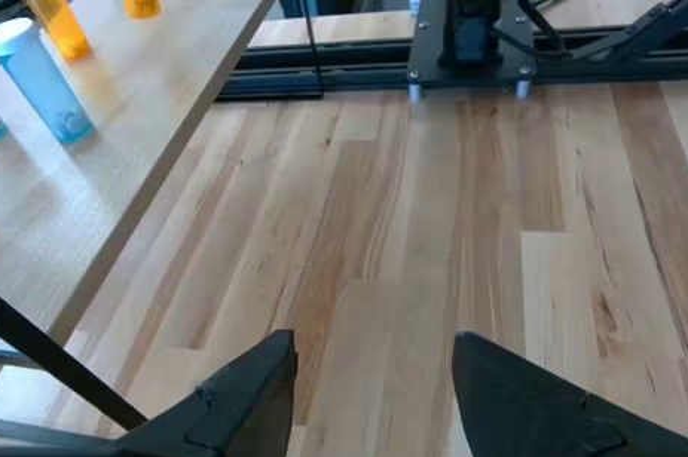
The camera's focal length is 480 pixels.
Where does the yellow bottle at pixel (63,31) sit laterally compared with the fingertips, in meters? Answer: 0.207 meters to the left
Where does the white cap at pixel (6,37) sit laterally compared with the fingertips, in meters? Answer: 0.174 meters to the left
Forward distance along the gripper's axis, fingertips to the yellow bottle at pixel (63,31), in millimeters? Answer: About 279 millimeters
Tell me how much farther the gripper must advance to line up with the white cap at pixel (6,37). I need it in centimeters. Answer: About 16.2 centimeters
